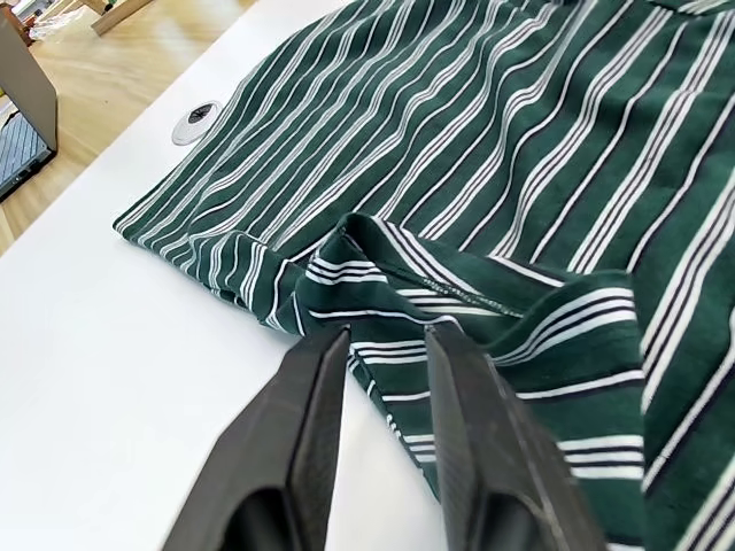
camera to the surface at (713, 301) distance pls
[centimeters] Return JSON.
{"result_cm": 11.1}

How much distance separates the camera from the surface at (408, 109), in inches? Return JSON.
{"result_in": 8.5}

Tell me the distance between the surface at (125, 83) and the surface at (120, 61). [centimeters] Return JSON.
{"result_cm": 8.7}

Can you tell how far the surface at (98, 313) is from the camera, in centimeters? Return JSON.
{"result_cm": 23.7}

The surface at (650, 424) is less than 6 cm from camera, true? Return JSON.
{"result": false}

